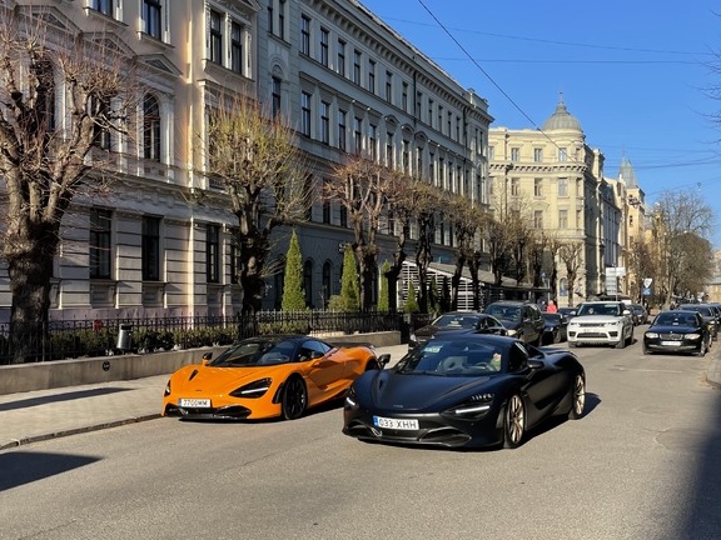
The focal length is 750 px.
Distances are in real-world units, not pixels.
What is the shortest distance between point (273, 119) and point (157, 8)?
6.38 metres

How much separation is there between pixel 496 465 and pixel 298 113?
31360mm

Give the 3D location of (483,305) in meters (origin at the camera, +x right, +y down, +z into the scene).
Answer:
(9.32, 2.70, 56.54)

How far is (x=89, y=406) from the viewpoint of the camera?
1232 cm

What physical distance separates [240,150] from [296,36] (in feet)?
53.5

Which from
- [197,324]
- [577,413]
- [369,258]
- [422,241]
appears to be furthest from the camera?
[422,241]

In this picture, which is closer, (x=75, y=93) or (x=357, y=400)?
(x=357, y=400)

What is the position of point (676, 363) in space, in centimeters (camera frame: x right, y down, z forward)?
(894, 264, 2122)

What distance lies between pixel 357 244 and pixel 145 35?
11540 millimetres

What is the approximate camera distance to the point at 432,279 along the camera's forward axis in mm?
46815

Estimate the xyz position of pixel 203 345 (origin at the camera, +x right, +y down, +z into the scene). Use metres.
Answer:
(-4.17, 2.01, 19.76)

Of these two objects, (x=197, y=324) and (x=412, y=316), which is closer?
(x=197, y=324)

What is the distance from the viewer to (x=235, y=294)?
3280 centimetres

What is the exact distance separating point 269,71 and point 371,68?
12008 millimetres

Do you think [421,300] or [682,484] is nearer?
[682,484]

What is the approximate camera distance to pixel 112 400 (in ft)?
42.9

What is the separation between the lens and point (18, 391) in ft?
45.5

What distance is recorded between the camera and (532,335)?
2648 centimetres

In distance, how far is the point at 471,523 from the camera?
18.4ft

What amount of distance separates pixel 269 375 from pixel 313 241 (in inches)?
1087

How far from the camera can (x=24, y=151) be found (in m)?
15.1

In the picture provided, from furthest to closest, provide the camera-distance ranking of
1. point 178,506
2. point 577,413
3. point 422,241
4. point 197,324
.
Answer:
point 422,241, point 197,324, point 577,413, point 178,506

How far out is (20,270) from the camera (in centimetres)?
1537
